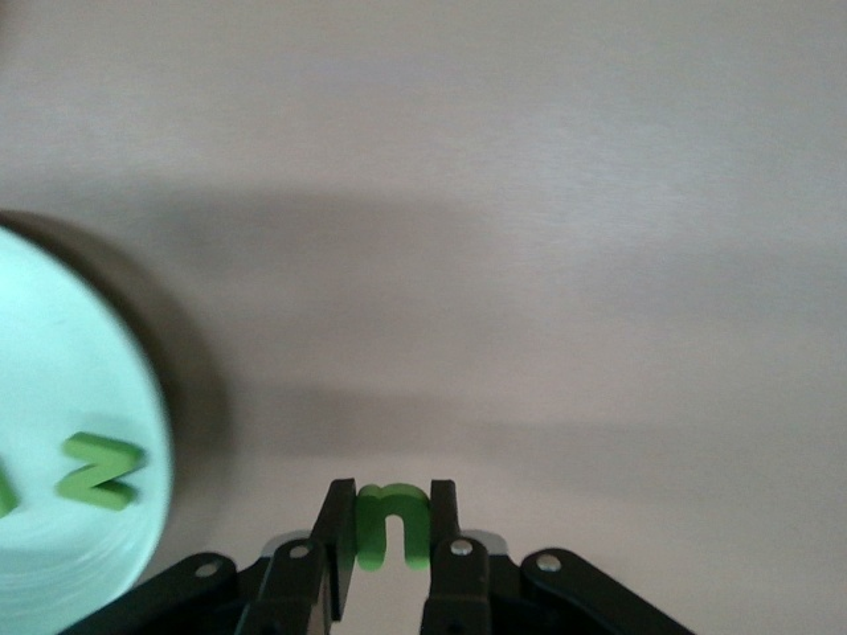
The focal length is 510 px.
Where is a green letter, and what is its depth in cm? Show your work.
Position in the image: (93, 486)
Endpoints: (90, 503), (106, 438)
Size in pixels = √((106 - 90)² + (503 - 438)²) = 67 px
Actual size ≈ 3.0 cm
Depth = focal length × actual size / size in pixels = 510 × 3.0 / 67 = 22.8 cm
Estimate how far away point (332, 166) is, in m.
0.207
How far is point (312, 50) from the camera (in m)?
0.198
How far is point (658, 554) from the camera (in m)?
0.245
